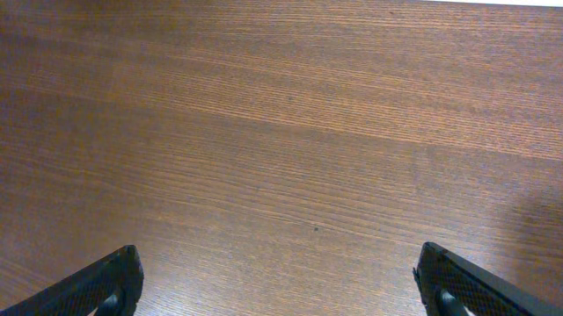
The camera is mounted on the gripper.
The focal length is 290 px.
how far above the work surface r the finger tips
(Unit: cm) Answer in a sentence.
The fingertips are 21.3 centimetres off the work surface.
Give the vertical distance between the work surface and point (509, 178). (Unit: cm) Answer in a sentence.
Relative to the work surface, the height of point (509, 178) is 0.0 centimetres.
